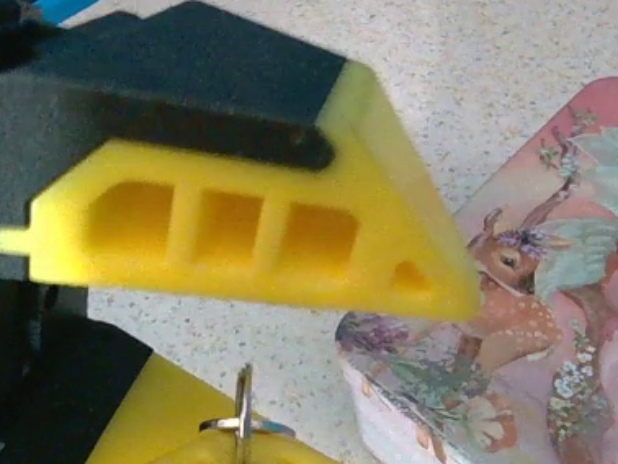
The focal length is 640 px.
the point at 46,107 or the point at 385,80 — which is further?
the point at 385,80

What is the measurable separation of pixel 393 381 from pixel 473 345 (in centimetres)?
2.9

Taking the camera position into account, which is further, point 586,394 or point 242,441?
point 586,394

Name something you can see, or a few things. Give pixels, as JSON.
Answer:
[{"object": "thin metal ring", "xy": [246, 425]}]

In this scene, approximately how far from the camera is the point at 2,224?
0.069 m

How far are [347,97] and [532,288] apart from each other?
0.166 m

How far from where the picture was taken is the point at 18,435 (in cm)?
11.8

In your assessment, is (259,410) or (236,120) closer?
(236,120)

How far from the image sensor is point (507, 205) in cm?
25.1

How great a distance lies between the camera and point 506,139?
38.9 centimetres

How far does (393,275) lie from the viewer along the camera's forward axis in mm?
85

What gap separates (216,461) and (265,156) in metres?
0.040

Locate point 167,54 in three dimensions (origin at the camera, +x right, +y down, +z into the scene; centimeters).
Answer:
(-1.8, -2.2, 7.9)

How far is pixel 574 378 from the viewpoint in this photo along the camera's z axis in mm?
208

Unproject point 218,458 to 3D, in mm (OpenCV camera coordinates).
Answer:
(-12, 29, 82)

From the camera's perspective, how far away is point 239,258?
0.080 meters

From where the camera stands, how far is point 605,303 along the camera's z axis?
22.2cm
